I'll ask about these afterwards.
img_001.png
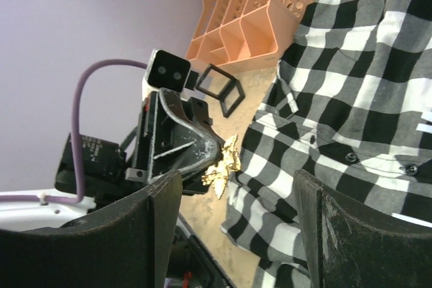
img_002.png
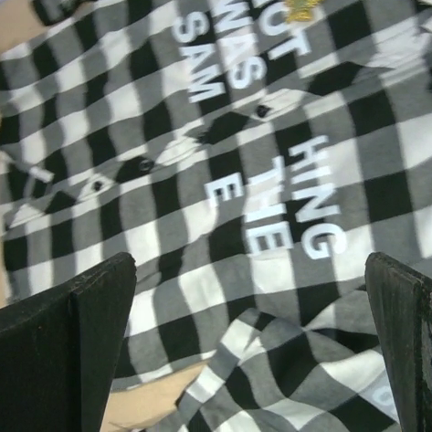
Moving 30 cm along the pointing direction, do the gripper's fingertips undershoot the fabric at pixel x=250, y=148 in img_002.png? No.
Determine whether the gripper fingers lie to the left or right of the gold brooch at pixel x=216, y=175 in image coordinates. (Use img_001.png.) Right.
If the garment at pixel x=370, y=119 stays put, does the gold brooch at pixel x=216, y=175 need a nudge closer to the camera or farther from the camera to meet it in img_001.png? Farther.
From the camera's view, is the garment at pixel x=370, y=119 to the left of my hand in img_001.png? No.
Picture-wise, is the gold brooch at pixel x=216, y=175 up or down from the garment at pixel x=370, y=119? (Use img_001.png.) Down.
